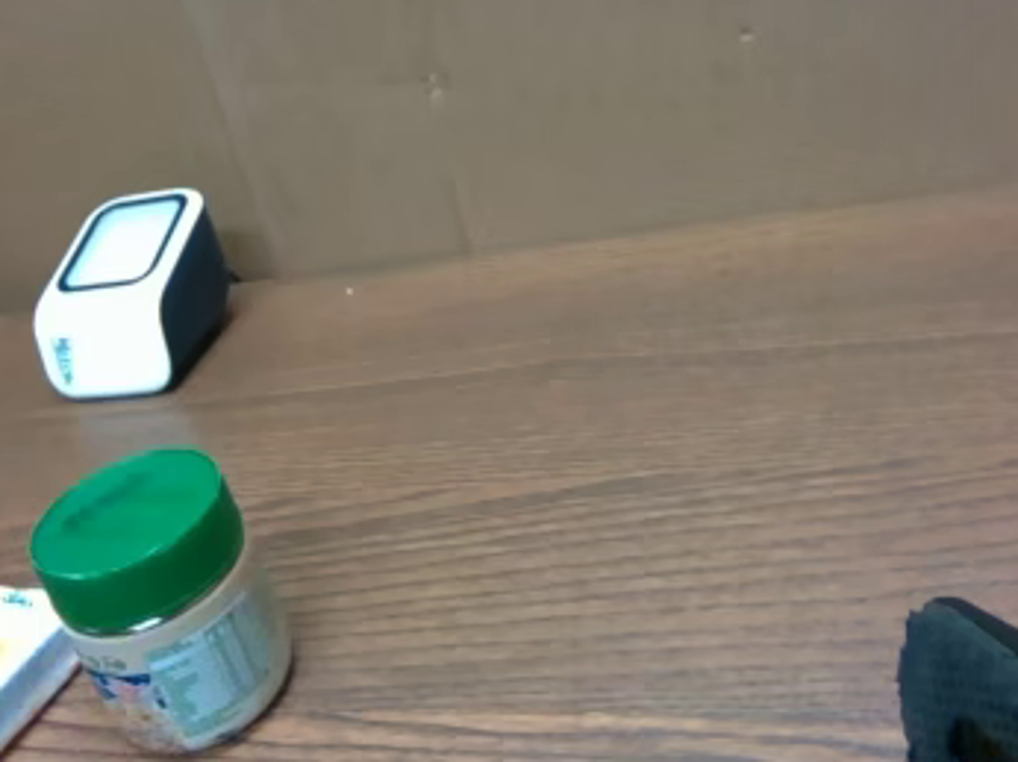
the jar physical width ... 0.062 metres
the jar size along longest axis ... 0.100 metres
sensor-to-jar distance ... 0.291 metres
